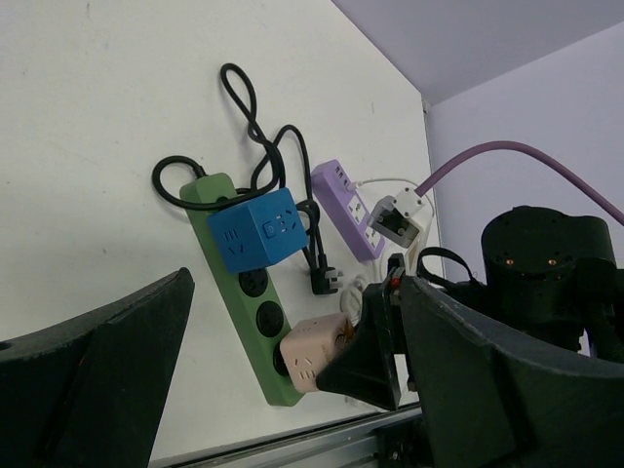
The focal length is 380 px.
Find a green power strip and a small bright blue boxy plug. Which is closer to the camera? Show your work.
Green power strip: at (246, 307), depth ~ 37.2 cm
Small bright blue boxy plug: at (256, 233), depth ~ 32.2 cm
Depths: 32.2 < 37.2
Closer to the camera: small bright blue boxy plug
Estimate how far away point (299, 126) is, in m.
0.541
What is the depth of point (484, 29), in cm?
76.7
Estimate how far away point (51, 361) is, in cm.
7.0
